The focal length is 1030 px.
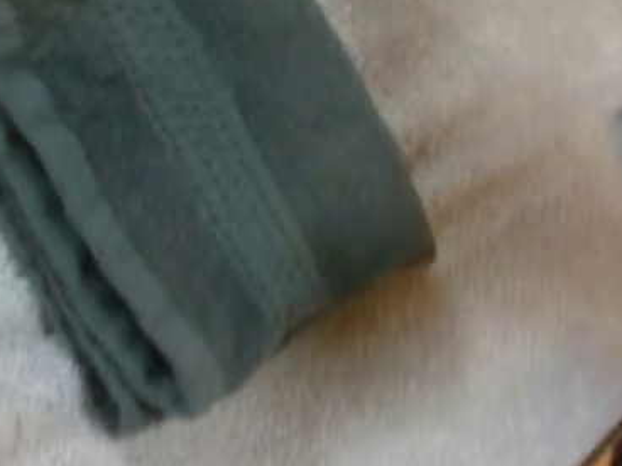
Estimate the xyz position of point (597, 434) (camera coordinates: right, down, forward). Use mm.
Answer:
(125, 88, 457)

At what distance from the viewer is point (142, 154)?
297 mm

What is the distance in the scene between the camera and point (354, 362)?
0.364 m

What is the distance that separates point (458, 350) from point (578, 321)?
0.280 feet

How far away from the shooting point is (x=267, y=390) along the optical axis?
0.335m

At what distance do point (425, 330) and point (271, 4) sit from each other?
0.449 ft

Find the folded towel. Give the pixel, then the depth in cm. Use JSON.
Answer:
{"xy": [161, 169], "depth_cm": 29.9}

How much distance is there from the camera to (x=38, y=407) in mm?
277

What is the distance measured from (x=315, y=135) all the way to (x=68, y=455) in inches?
5.08

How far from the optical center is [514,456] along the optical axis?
41.5 cm

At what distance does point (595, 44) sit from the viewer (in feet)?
1.685

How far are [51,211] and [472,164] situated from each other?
200 mm

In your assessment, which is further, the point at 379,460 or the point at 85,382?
the point at 379,460

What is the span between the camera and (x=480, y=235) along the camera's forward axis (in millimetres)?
426

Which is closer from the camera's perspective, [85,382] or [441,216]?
[85,382]

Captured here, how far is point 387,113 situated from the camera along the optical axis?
15.80 inches

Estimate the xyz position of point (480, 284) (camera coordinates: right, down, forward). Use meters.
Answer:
(0.069, 0.021, 0.420)

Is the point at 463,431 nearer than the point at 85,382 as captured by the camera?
No
